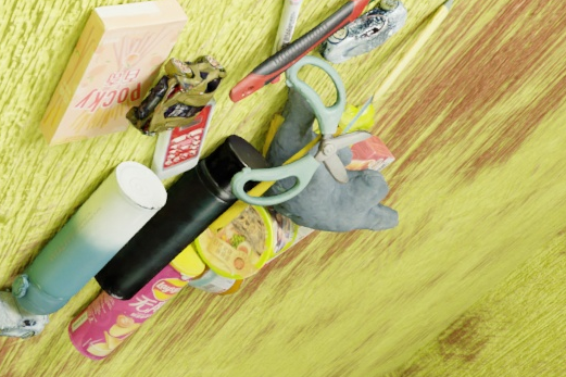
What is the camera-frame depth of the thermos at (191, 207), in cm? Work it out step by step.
Opposite edges: (101, 288), (253, 146)
True span across the line of sight: about 24.6 cm
Apparent span = sqrt((253 - 101)^2 + (288 - 146)^2) = 208 px
Focal length: about 1000 px
Distance = focal length * true span / apparent span = 1000 * 24.6 / 208 = 118.3 cm
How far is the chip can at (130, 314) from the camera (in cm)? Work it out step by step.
Opposite edges: (75, 349), (192, 247)
True span across the line of sight: about 20.5 cm
Apparent span = sqrt((192 - 75)^2 + (349 - 247)^2) = 155 px
Distance = focal length * true span / apparent span = 1000 * 20.5 / 155 = 132.3 cm
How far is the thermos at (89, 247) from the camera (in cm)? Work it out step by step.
Opposite edges: (154, 173), (21, 309)
True span across the line of sight: about 20.8 cm
Apparent span = sqrt((154 - 21)^2 + (309 - 173)^2) = 190 px
Distance = focal length * true span / apparent span = 1000 * 20.8 / 190 = 109.5 cm
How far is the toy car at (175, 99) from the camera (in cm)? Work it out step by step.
Opposite edges: (207, 55), (148, 134)
True span across the line of sight: about 9.1 cm
Apparent span = sqrt((207 - 148)^2 + (134 - 55)^2) = 99 px
Distance = focal length * true span / apparent span = 1000 * 9.1 / 99 = 91.9 cm
